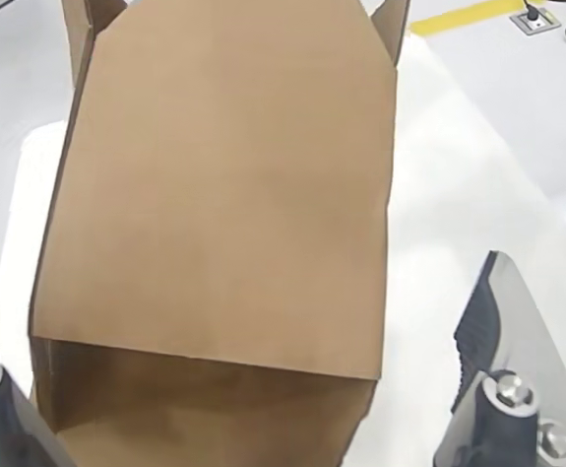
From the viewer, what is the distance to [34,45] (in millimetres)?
2102

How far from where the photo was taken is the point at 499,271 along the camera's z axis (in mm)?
110

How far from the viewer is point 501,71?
147.7 cm

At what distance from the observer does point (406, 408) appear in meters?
0.38

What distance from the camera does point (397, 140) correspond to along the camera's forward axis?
1.842 ft

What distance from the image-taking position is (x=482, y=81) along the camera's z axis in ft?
4.82

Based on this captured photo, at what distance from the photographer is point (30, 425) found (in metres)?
0.07

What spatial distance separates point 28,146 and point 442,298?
1.917ft

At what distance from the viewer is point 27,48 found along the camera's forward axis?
2.10m

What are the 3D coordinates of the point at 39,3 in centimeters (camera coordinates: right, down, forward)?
(-127.2, -120.7, 237.1)

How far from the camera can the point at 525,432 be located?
0.251ft

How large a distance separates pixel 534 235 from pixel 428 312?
5.26 inches

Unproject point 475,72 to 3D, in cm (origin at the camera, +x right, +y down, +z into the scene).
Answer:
(60.3, -50.3, 149.7)

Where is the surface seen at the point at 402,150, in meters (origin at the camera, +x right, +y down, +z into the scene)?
(0.137, -0.096, 0.551)
